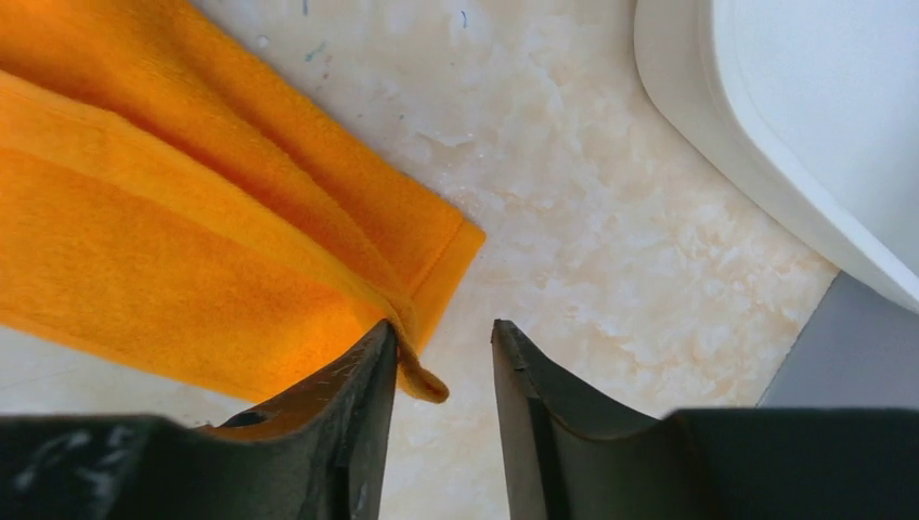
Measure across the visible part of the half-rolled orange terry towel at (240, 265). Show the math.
Physical span ≈ 14.4 cm
Endpoints: (240, 395), (242, 49)
Apparent span = √((242 - 240)² + (395 - 49)²) = 346 px
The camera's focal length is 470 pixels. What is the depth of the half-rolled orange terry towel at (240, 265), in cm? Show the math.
Distance = focal length · physical span / apparent span = 470 · 14.4 / 346 = 19.6 cm
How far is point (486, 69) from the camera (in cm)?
20.8
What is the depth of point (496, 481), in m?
0.276
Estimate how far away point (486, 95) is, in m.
0.212
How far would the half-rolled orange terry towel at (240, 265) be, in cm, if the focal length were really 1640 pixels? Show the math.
Distance = focal length · physical span / apparent span = 1640 · 14.4 / 346 = 68.3 cm
